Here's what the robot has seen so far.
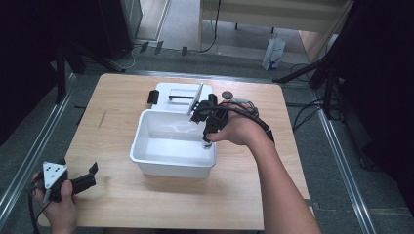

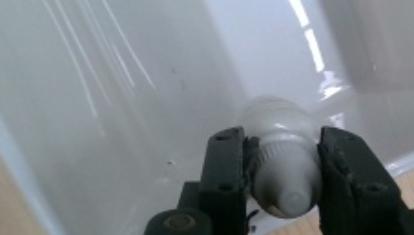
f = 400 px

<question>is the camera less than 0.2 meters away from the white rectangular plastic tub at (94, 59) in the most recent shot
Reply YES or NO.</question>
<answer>NO</answer>
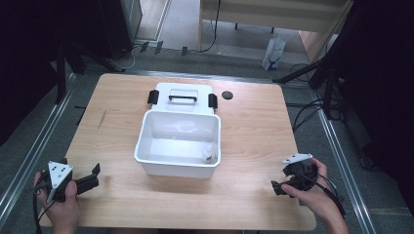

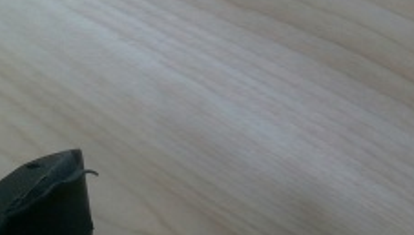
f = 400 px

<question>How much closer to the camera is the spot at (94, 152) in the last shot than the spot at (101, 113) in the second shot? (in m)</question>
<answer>0.120 meters</answer>
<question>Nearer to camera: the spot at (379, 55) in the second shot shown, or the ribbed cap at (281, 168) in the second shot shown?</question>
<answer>The ribbed cap at (281, 168) in the second shot shown</answer>
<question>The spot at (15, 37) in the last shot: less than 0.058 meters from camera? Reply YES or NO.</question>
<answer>NO</answer>
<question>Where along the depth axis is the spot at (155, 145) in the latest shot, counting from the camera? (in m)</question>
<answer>About 0.133 meters</answer>
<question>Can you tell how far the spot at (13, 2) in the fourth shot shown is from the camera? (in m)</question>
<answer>About 0.138 meters</answer>
